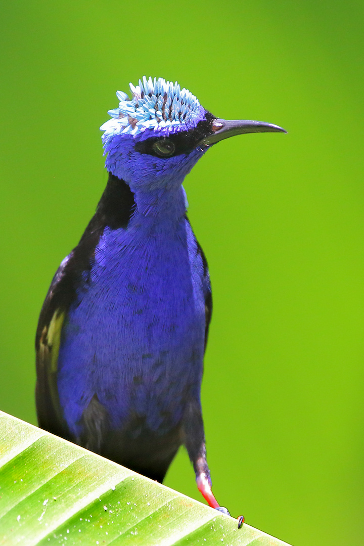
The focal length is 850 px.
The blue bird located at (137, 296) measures 34 mm across.
